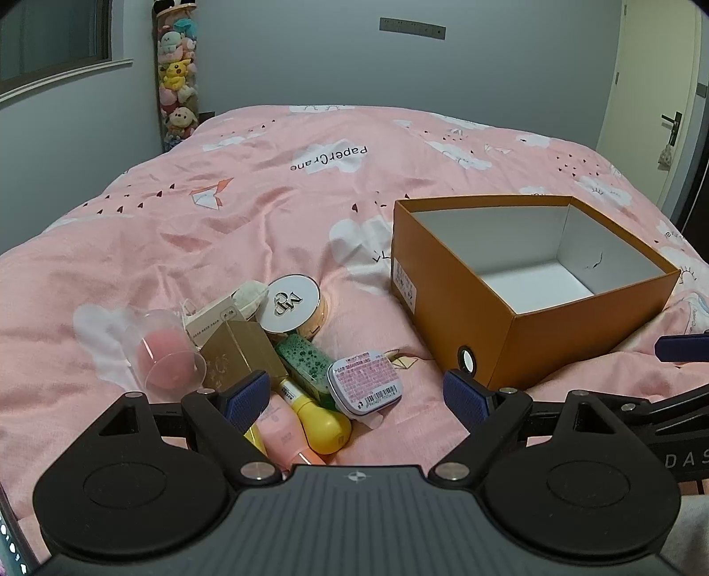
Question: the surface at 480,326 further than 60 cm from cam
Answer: No.

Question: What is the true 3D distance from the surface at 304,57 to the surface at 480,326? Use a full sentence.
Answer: The real-world distance between the surface at 304,57 and the surface at 480,326 is approximately 214.7 cm.

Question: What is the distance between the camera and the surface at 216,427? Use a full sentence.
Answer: The photo places the surface at 216,427 at a depth of 7.6 cm.

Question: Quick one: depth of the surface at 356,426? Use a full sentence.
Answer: The distance between the lens and the surface at 356,426 is 25.1 cm.

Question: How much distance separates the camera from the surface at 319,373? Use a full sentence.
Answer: From where the picture was taken, the surface at 319,373 is about 27.0 cm away.

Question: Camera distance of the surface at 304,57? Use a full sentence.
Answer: The distance between the lens and the surface at 304,57 is 167.3 cm.

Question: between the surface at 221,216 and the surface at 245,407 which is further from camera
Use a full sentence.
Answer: Depth comparison of the surface at 221,216 and the surface at 245,407: the farther is the surface at 221,216.

